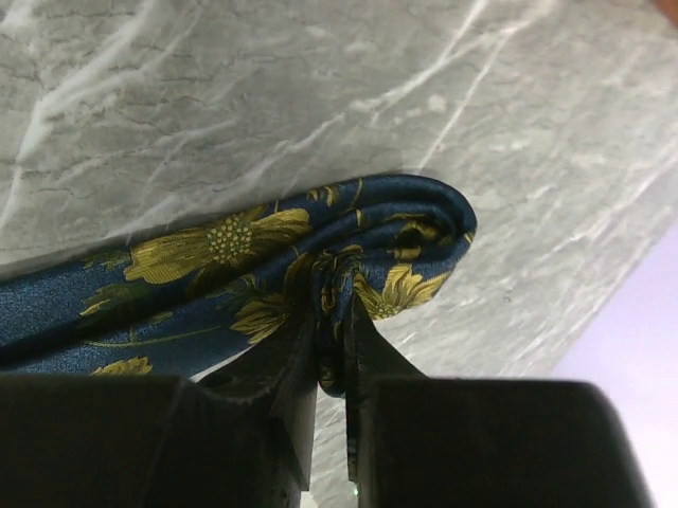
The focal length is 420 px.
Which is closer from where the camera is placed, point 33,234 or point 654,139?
point 33,234

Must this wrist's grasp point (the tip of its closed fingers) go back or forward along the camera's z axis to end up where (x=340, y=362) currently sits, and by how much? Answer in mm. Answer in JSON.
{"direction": "back", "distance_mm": 20}

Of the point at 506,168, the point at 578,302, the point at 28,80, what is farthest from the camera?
the point at 578,302

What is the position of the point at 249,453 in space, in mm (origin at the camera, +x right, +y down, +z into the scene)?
(-15, 31, 63)

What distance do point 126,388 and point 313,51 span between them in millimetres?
92

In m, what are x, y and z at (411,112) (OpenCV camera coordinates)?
(0.021, -0.044, 0.133)

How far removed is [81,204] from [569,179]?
0.22 m

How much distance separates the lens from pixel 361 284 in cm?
13.9

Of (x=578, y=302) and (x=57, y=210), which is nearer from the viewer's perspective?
(x=57, y=210)

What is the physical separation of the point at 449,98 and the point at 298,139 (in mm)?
56

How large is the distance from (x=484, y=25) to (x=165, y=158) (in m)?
0.10

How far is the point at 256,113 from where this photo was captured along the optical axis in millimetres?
105

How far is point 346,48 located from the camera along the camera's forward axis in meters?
0.11

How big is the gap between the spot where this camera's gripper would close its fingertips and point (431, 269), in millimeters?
38

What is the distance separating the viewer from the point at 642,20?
171mm

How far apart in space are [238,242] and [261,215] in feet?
0.03

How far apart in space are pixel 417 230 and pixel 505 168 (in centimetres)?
6.0

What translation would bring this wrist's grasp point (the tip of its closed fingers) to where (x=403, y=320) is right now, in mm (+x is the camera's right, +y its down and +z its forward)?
(34, 17, 66)

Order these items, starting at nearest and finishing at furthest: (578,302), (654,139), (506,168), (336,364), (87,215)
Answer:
(87,215) → (336,364) → (506,168) → (654,139) → (578,302)

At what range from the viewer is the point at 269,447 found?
3.09 inches

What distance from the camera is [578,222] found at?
269mm

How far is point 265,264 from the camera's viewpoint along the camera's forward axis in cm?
12.7

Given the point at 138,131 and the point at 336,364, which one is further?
the point at 336,364

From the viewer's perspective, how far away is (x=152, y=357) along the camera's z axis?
117 mm

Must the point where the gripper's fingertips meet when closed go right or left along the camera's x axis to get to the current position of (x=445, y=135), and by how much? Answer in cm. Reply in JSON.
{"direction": "right", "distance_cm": 4.0}

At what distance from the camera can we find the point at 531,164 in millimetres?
192

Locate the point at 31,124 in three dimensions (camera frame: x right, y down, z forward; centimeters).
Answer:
(-6.2, -2.5, 8.0)
